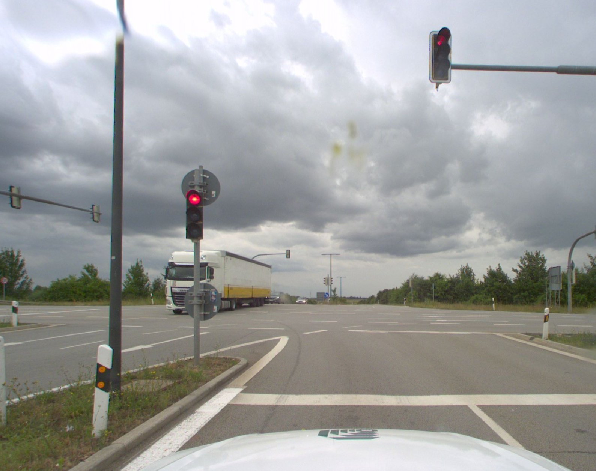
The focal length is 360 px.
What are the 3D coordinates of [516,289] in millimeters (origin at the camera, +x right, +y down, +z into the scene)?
(25132, 5897, 38548)

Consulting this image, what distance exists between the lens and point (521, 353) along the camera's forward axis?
8.01m

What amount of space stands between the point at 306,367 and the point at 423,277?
44.8 meters

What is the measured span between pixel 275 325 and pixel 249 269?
1500 centimetres

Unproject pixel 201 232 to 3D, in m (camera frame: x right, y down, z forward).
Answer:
(-1.74, -0.02, 7.15)

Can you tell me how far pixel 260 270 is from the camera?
3354cm

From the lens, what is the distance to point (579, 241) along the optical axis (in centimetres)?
2530

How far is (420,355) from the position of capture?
8070 mm

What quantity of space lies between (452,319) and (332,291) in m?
29.6

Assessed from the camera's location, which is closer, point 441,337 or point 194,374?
point 194,374

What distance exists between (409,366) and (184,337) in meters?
7.61

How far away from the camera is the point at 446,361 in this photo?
7.30 metres

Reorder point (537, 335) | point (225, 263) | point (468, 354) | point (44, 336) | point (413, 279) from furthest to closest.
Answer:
1. point (413, 279)
2. point (225, 263)
3. point (44, 336)
4. point (537, 335)
5. point (468, 354)

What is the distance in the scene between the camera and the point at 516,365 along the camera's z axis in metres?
6.64

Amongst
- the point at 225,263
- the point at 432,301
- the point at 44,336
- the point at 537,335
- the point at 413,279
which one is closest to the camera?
the point at 537,335

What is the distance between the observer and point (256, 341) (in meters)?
10.8

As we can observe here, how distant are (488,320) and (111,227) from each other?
18168 mm

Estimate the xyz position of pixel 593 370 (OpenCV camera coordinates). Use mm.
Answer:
(5649, 2497, 6029)

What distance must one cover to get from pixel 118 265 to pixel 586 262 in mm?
41442

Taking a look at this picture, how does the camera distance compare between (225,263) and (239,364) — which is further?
(225,263)

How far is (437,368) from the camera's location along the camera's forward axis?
656 cm

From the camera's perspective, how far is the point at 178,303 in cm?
2234

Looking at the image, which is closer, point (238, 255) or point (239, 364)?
point (239, 364)
